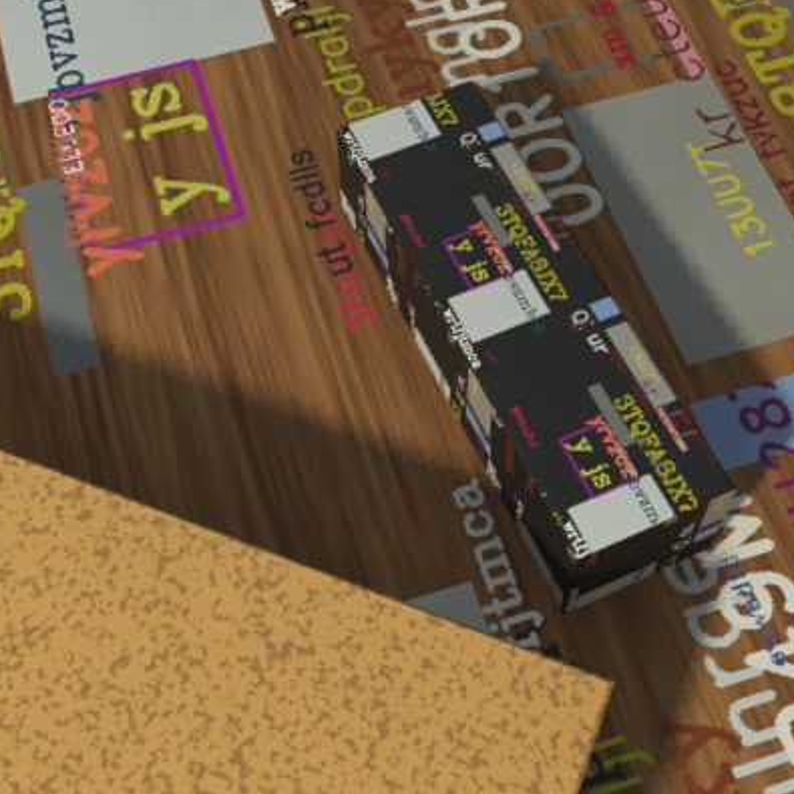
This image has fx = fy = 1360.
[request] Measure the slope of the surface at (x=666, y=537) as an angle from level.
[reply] ~90°
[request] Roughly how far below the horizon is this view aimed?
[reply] ~61°
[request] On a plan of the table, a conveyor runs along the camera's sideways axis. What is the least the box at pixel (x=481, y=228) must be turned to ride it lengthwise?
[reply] ~66°
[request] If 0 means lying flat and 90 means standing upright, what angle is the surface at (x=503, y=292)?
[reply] ~0°
